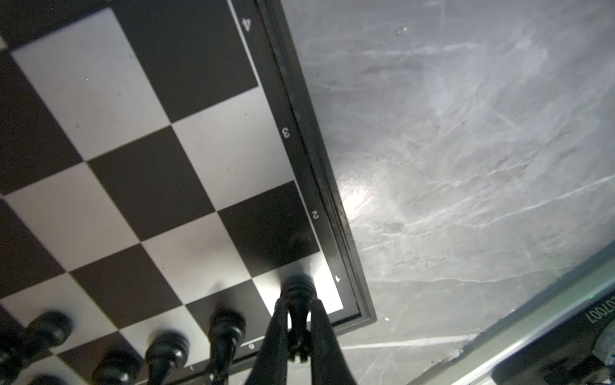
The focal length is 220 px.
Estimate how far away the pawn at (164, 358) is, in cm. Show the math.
Actual span ≈ 2.0 cm
Endpoints: (145, 358), (187, 358)
Span in pixels = 187 − 145 = 42 px
Depth = focal length × actual span / span in pixels = 220 × 2.0 / 42 = 10.5 cm
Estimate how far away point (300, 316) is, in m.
0.090
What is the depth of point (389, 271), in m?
0.135
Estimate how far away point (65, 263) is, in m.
0.093
